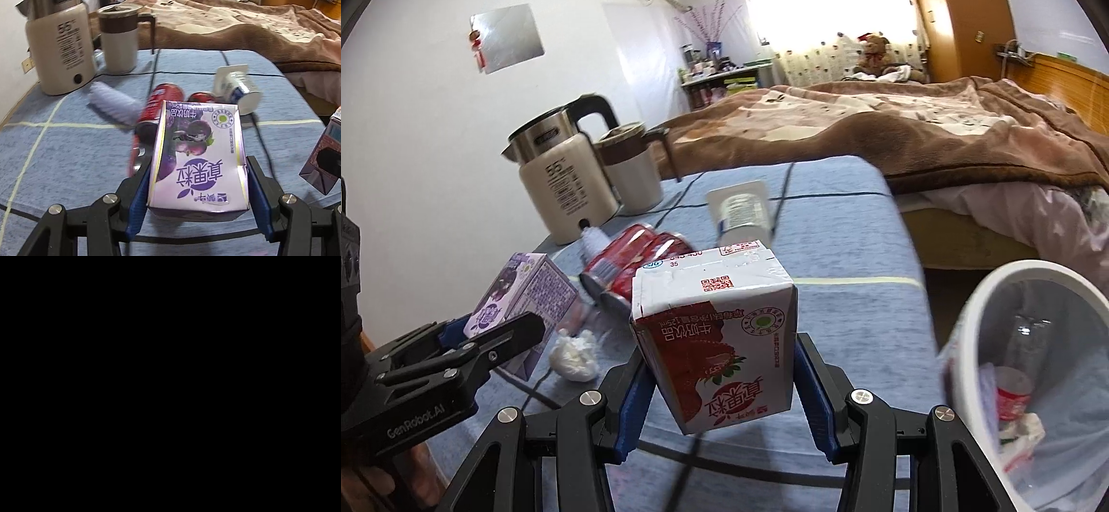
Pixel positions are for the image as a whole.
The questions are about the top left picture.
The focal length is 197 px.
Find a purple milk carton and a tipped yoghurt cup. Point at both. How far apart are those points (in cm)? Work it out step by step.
Purple milk carton: pixel (197, 161), depth ≈ 10.2 cm
Tipped yoghurt cup: pixel (238, 89), depth ≈ 27.7 cm
Offset across the image ≈ 8.1 cm
Depth offset = 27.7 - 10.2 = 17.5 cm
Straight-line distance = √(offset across the image² + depth offset²) = √(8.1² + 17.5²) = 19.3 cm
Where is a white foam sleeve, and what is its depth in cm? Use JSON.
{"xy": [114, 102], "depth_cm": 26.7}
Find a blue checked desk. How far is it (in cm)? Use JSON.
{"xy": [41, 145], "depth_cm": 21.4}
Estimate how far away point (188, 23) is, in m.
0.918
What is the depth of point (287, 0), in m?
1.745
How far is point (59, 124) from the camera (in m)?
0.251
